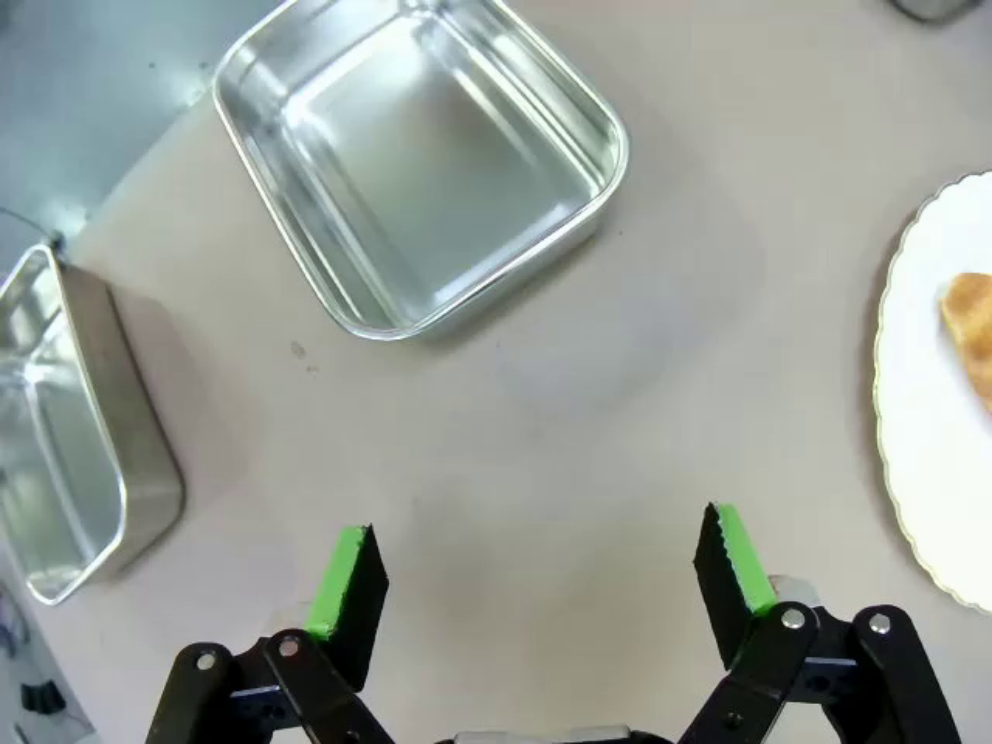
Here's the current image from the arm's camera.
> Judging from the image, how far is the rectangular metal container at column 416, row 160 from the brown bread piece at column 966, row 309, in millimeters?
approx. 264mm
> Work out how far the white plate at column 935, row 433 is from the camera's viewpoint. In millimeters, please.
approx. 193mm
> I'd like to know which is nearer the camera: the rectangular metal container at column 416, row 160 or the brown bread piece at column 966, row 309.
the brown bread piece
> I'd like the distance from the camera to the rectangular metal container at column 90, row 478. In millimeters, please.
approx. 278mm
